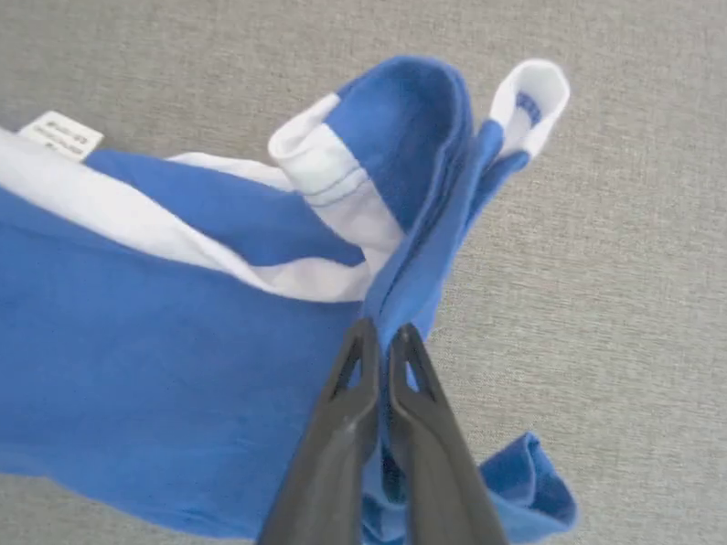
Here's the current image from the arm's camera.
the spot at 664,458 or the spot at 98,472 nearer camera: The spot at 98,472.
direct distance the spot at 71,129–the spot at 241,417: 12.5 cm.
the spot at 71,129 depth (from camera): 17.1 cm.
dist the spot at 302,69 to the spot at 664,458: 22.1 cm.
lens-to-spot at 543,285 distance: 18.4 cm.
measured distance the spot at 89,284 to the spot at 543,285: 17.2 cm.
